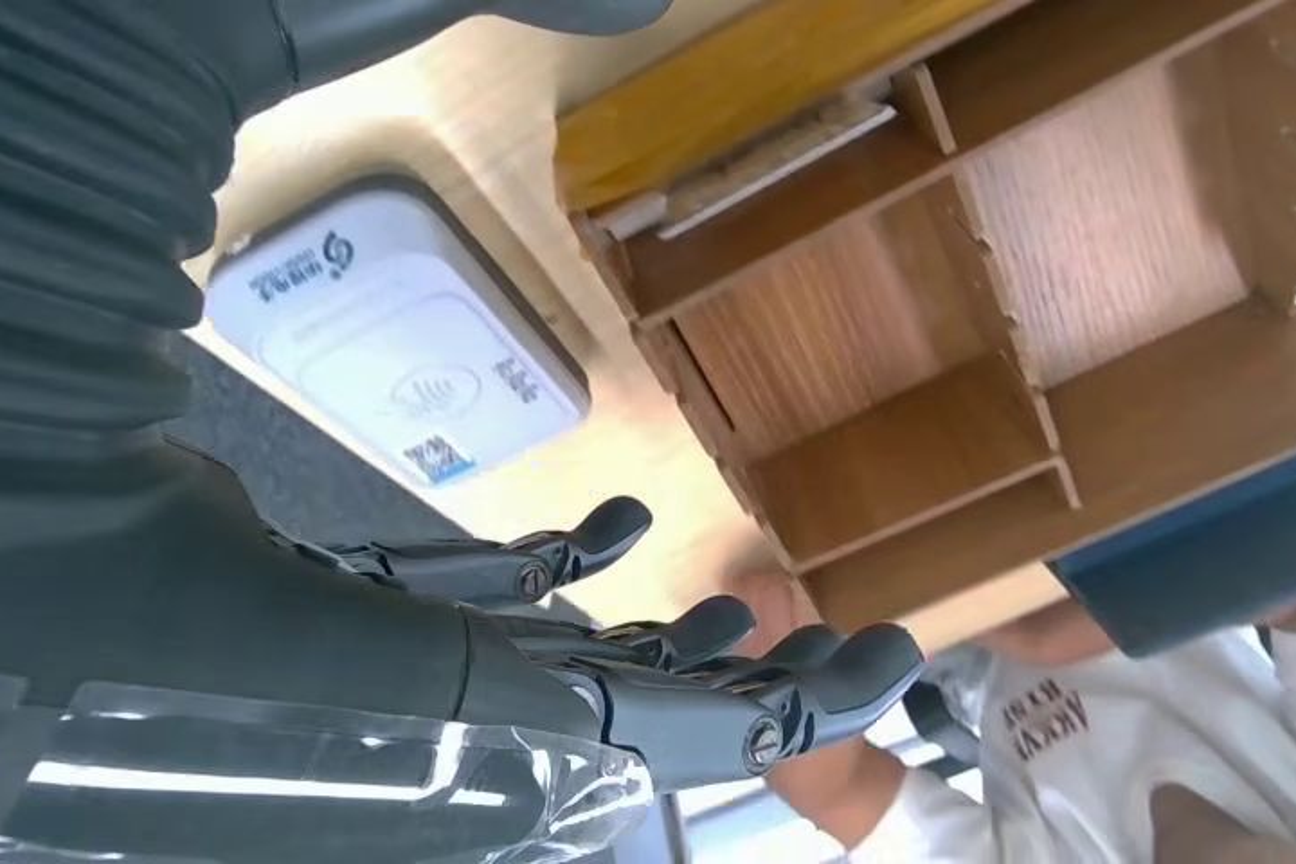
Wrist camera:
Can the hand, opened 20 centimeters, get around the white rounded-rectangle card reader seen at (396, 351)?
yes

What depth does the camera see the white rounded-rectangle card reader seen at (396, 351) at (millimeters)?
Roughly 287 millimeters from the viewpoint.

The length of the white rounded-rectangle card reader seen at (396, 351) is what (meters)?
About 0.128 meters.

